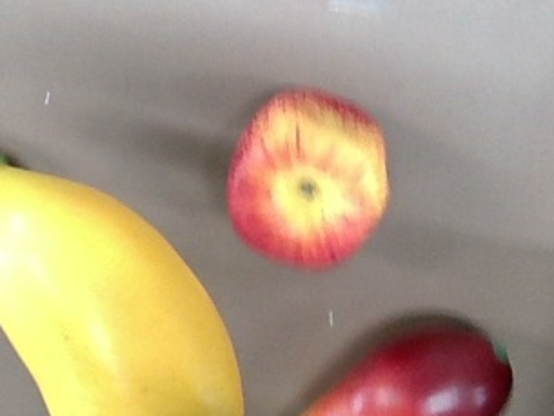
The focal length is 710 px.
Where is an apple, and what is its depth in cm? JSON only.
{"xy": [306, 177], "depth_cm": 27.0}
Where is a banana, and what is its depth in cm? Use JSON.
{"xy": [117, 331], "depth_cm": 12.7}
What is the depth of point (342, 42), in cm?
31.6
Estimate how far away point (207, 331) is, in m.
0.136
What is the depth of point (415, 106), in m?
0.322
